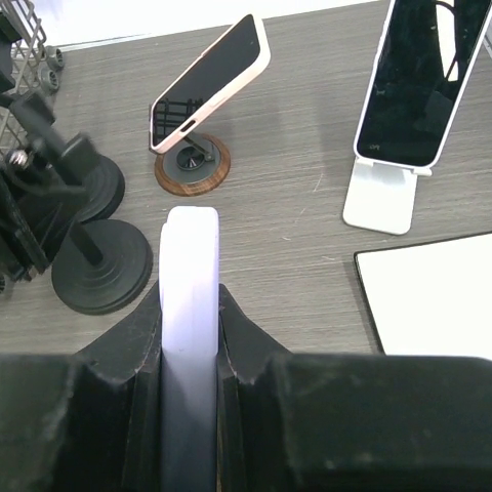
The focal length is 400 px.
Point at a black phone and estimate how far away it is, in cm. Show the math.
Location: (433, 36)
Opposite edges: (376, 65), (464, 88)
Apparent span = √((464 - 376)² + (88 - 65)²) = 91 px
Real span ≈ 7.3 cm
Distance from the camera = focal length × real span / apparent span = 400 × 7.3 / 91 = 32.1 cm
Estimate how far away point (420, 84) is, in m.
0.340
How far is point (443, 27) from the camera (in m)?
0.318
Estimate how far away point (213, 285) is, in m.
0.088
